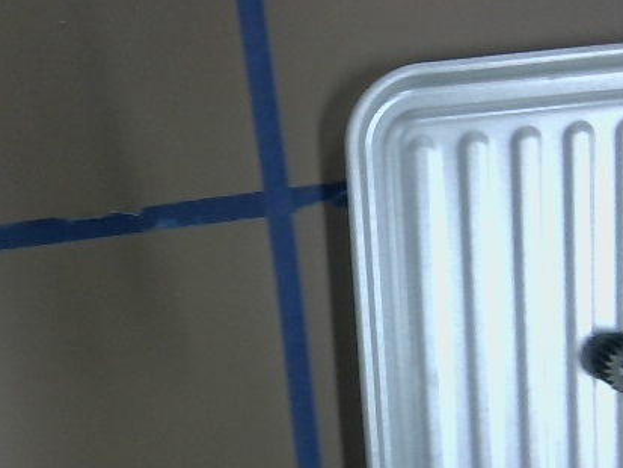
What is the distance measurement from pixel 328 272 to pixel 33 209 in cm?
11.6

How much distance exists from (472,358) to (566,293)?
0.044 metres

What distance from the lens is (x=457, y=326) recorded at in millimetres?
278

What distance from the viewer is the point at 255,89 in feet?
0.871

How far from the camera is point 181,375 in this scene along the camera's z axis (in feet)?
0.905

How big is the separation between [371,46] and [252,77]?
46 millimetres

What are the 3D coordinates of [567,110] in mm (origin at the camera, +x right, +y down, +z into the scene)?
(97, -46, 271)

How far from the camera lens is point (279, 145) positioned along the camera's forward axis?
10.56 inches

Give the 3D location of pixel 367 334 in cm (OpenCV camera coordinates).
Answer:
(2.1, 3.9, 26.9)

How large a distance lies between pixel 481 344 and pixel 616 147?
3.60 inches

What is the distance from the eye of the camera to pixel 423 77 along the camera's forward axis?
0.258 m

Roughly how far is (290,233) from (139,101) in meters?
0.075

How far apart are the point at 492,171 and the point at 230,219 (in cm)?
10.2

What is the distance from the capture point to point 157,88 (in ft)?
0.865

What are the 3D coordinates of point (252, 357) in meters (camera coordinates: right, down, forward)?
(-0.023, 0.049, 0.276)

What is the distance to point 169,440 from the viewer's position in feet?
0.913

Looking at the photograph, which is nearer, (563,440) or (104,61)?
(104,61)

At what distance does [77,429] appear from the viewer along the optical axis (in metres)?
0.276

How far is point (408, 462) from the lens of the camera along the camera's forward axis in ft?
0.927

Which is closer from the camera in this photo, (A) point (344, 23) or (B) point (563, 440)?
(A) point (344, 23)
